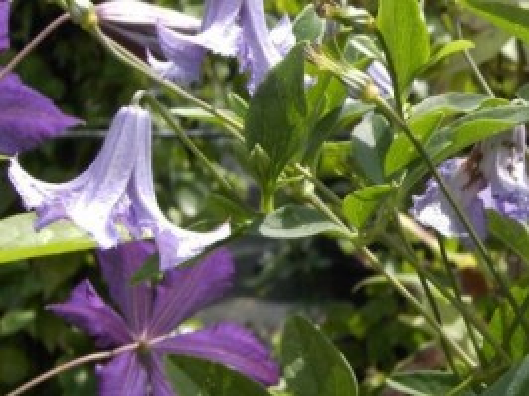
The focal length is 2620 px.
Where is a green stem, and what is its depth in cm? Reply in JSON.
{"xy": [458, 209], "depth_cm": 105.5}
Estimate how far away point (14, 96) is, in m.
1.245
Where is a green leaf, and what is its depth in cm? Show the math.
Pixel: (279, 118)
Endpoints: (265, 192), (297, 44)
Span in pixels = sqrt((297 - 265)^2 + (192 - 44)^2) = 151 px
Actual span ≈ 5.9 cm
Distance from the camera = focal length * actual span / span in pixels = 2620 * 5.9 / 151 = 102.4 cm
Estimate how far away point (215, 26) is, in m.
1.031
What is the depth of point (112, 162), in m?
1.031
